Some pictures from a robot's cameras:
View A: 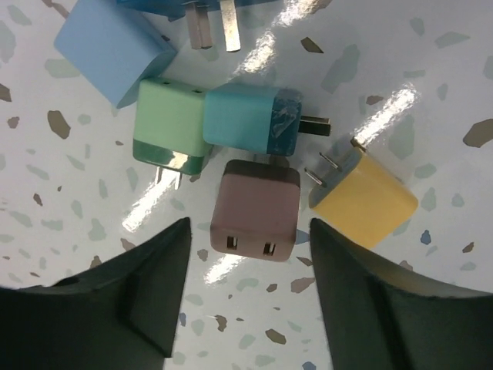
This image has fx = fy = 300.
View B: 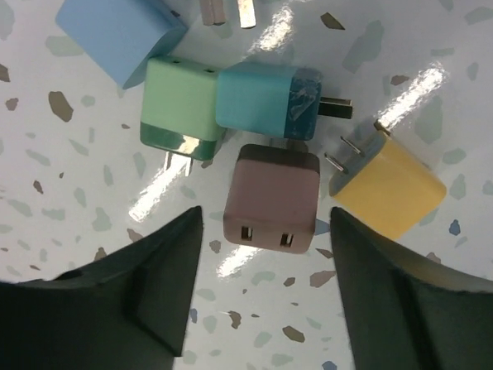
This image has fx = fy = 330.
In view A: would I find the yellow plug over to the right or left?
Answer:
right
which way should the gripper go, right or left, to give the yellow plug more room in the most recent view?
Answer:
left
